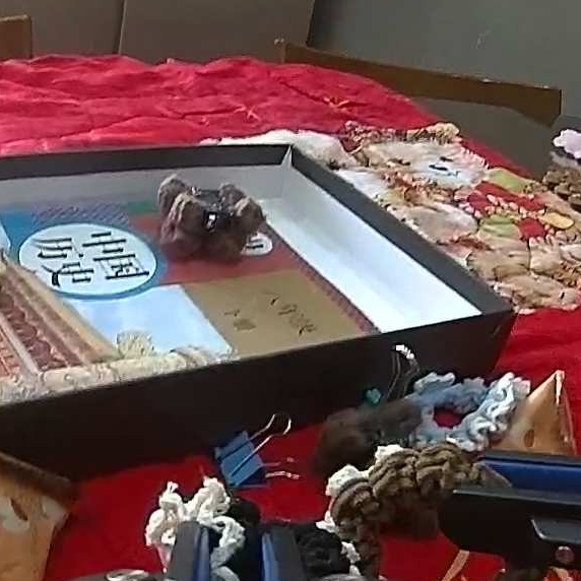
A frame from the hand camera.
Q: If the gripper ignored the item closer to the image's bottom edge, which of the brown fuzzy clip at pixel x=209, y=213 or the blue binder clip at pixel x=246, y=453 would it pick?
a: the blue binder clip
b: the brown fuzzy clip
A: b: the brown fuzzy clip
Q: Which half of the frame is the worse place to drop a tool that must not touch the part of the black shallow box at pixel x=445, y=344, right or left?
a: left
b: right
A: b: right
